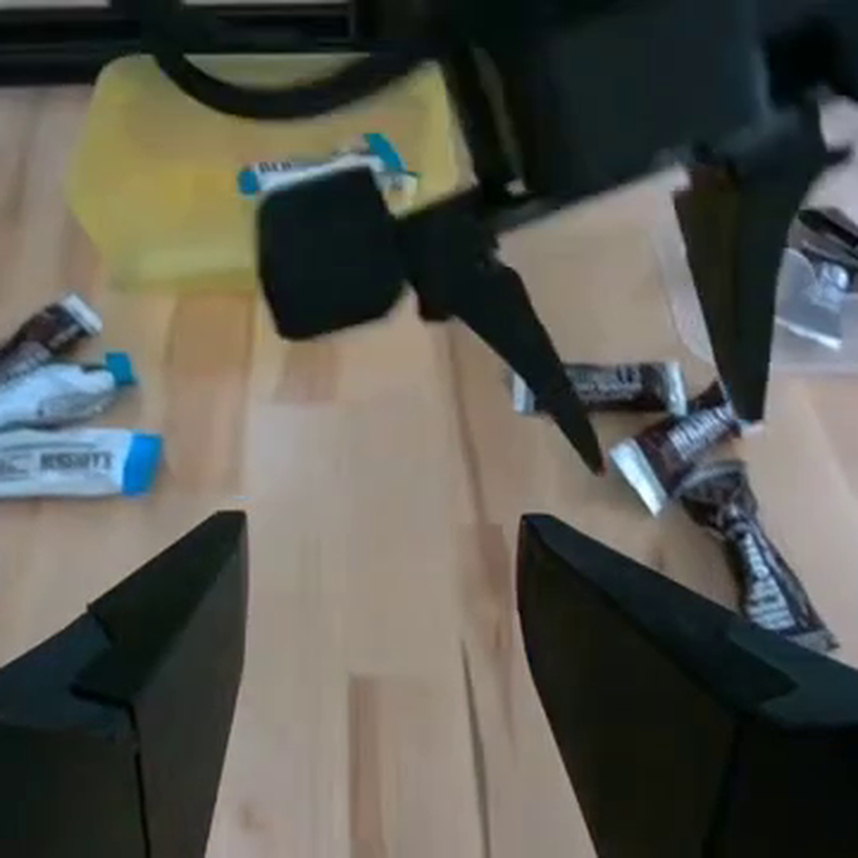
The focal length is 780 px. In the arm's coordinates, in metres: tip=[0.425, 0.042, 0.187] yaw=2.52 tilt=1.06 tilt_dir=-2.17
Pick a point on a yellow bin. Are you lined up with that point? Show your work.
Yellow bin: pixel (165, 210)
Going straight down, the gripper lands at: (382, 850)
Gap right in the picture ~ -0.091 m
Gap up in the picture ~ 0.256 m
Picture right, in the arm's axes = (cos(yaw), sin(yaw)) = (cos(2.52), sin(2.52)) = (-0.813, 0.582)
Picture up, in the arm's axes = (-sin(yaw), cos(yaw)) = (-0.582, -0.813)
Move = gap right * picture right + gap up * picture up = -0.091 * (-0.813, 0.582) + 0.256 * (-0.582, -0.813) = (-0.075, -0.261) m
Target = tip + move = (0.425, 0.042) + (-0.075, -0.261) = (0.350, -0.219) m
Length of the move = sqrt((-0.075)**2 + (-0.261)**2) = 0.272 m
Lined up (within 0.02 m)? 0.272 >= 0.02, so no
